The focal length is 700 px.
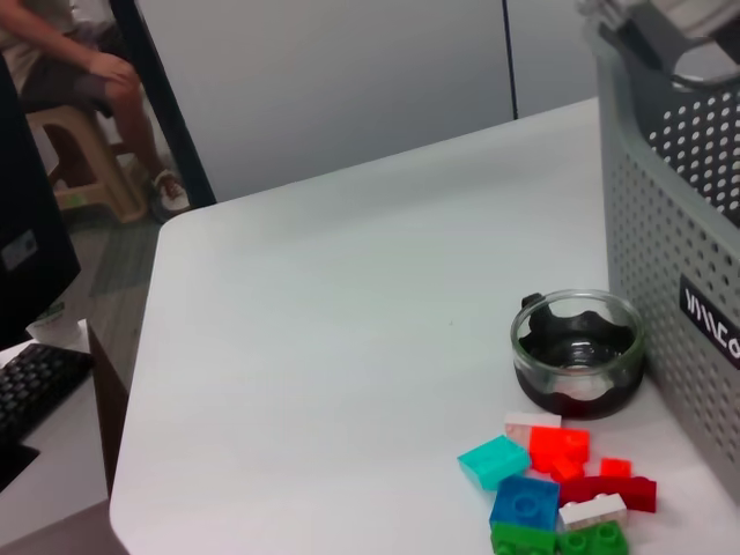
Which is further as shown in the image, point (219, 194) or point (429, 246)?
point (219, 194)

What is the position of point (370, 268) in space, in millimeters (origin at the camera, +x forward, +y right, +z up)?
(596, -6, 10)

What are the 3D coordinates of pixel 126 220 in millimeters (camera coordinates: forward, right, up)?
(2467, -876, 212)

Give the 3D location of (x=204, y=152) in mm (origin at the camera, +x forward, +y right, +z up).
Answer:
(820, -202, 150)

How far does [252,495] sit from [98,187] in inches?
86.45

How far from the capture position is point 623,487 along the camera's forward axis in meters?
0.368

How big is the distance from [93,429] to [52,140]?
1847mm

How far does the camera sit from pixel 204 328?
0.580m

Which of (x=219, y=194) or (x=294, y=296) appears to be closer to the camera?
(x=294, y=296)

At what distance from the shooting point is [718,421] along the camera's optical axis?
1.116 ft

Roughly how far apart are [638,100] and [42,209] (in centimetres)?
69.4

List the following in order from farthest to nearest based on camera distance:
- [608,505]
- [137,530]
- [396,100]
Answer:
[396,100]
[137,530]
[608,505]

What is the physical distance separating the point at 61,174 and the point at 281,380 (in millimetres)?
2262

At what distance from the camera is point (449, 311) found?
529 mm

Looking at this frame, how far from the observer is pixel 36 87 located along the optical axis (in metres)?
2.211

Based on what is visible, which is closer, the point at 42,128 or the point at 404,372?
the point at 404,372

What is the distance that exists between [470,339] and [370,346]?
7.4 cm

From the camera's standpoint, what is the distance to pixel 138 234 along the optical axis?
2397 millimetres

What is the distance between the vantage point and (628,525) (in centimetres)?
36.4

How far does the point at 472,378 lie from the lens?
470 millimetres

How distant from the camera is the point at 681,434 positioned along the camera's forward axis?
0.400m

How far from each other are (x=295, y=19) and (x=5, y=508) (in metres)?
0.612

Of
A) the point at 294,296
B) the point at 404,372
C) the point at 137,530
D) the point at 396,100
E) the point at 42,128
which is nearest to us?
the point at 137,530
